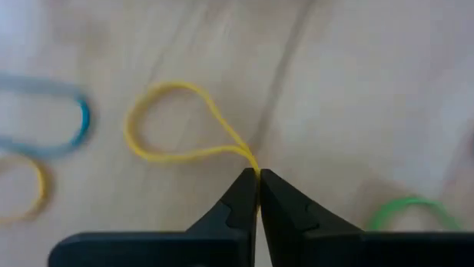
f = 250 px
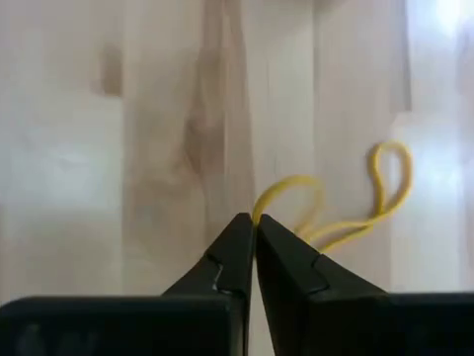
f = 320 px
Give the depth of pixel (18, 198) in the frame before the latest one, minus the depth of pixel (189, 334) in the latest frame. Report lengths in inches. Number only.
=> 3.3
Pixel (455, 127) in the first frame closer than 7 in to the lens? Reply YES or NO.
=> YES.
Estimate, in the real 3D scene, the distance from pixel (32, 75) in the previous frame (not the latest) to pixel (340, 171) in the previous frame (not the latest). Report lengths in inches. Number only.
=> 6.2
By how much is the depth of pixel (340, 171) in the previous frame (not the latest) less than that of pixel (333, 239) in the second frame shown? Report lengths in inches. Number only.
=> 1.3
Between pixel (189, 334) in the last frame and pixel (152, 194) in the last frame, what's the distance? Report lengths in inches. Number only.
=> 4.3
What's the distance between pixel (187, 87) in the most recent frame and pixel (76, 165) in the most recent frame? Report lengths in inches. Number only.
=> 2.3
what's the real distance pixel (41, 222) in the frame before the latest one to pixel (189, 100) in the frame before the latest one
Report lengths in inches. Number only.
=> 3.7
